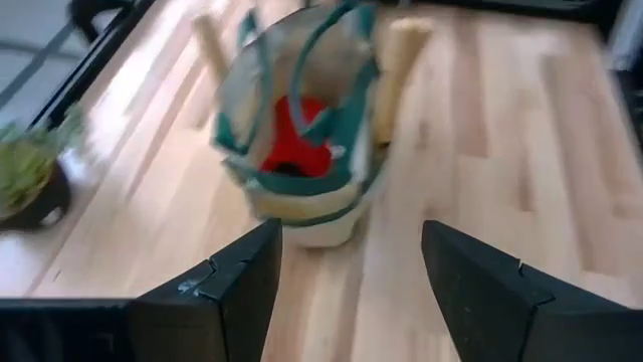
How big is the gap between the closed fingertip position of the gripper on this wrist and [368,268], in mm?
233

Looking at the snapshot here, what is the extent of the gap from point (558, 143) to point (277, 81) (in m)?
0.360

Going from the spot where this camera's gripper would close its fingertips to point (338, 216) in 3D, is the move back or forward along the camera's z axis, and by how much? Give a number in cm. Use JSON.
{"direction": "forward", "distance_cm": 16.2}

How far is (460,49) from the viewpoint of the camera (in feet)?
1.625

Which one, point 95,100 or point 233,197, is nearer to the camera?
point 233,197

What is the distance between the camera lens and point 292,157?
291 millimetres

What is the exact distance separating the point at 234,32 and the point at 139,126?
8.31 inches

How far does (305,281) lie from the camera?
0.323 meters

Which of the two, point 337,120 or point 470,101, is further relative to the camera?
point 470,101

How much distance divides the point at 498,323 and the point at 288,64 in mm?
304

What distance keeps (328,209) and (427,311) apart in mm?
150

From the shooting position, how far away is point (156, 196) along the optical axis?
0.366 meters

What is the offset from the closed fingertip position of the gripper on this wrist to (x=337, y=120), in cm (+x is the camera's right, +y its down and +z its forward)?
(0.0, -6.9, 14.6)

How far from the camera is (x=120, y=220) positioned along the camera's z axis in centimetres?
35.1

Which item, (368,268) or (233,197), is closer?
(368,268)

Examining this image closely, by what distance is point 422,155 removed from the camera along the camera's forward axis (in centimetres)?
40.1

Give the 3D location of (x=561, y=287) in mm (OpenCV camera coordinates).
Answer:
(47, 21, 64)

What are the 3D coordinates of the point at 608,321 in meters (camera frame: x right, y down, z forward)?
(0.040, 0.019, 0.045)

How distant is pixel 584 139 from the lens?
415mm

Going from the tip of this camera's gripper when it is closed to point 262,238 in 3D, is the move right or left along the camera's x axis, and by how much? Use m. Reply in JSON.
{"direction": "left", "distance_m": 0.027}

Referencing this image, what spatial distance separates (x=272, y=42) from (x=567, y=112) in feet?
1.320

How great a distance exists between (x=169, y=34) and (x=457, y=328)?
1.868 feet

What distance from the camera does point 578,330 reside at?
49 millimetres

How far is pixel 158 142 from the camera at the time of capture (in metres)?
0.403

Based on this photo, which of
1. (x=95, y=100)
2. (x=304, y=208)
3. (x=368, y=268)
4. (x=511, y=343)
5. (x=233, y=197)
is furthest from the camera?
(x=95, y=100)

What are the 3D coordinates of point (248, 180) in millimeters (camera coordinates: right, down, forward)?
(-55, -2, 238)

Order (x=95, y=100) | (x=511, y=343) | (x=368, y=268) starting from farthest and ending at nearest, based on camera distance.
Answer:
1. (x=95, y=100)
2. (x=368, y=268)
3. (x=511, y=343)
